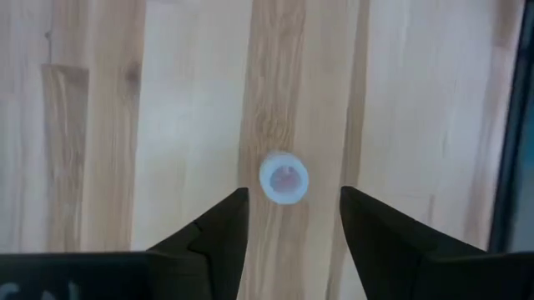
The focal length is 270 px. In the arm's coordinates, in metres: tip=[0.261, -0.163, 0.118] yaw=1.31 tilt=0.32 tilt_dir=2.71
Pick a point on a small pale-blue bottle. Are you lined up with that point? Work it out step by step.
Small pale-blue bottle: at (284, 177)
Going straight down, the gripper lands at: (277, 175)
Offset right in the image ≈ 0.004 m
Offset up in the image ≈ -0.001 m
Image right, in the arm's axes = (cos(yaw), sin(yaw)) = (cos(1.31), sin(1.31)) = (0.258, 0.966)
Image up, in the arm's axes = (-sin(yaw), cos(yaw)) = (-0.966, 0.258)
Move = offset right * image right + offset up * image up = 0.004 * (0.258, 0.966) + (-0.001) * (-0.966, 0.258) = (0.002, 0.004) m
Target = tip + move = (0.261, -0.163) + (0.002, 0.004) = (0.263, -0.159) m
Distance to move = sqrt(0.002^2 + 0.004^2) = 0.004 m
Lined up (within 0.02 m)? 0.004 < 0.02, so yes
